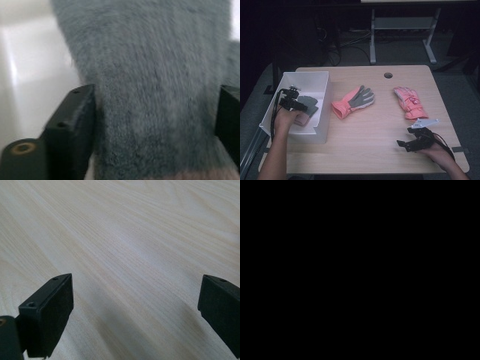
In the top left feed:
**The point at <157, 151> or the point at <239, 0>: which one is nearer the camera?**
The point at <157, 151>

**From where the camera stands, is the point at <98, 143> or the point at <52, 109> closer?**
The point at <98, 143>

**I'd like the distance from the camera to the point at <18, 86>.**
15.5 cm

